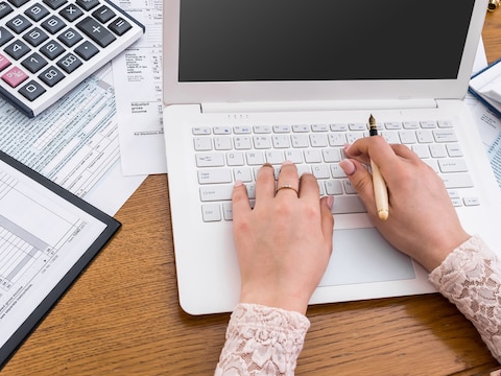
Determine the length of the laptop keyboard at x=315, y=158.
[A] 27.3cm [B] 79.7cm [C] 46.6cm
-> A
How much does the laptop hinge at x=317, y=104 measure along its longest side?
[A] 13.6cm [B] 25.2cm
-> B
